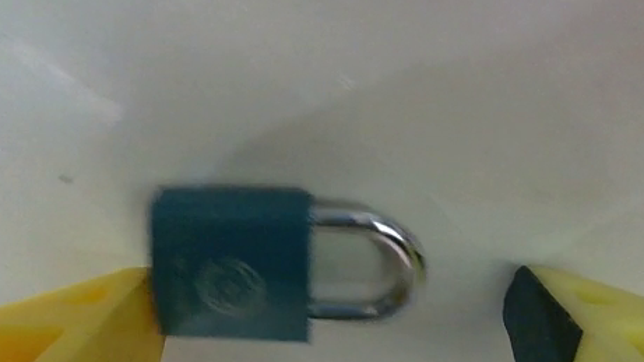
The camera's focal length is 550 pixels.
If a card slides sideways across the lens and the teal-bodied padlock at pixel 233,266 is still visible after the shackle at pixel 396,257 is hidden, which side did the card come from, right or left?
a. right
b. left
Answer: a
If the shackle at pixel 396,257 is tapped gently on its right side as the camera sees it, so it shifts a bit, are the teal-bodied padlock at pixel 233,266 and the shackle at pixel 396,257 further apart or closer together afterwards?
a. closer together
b. further apart
Answer: a
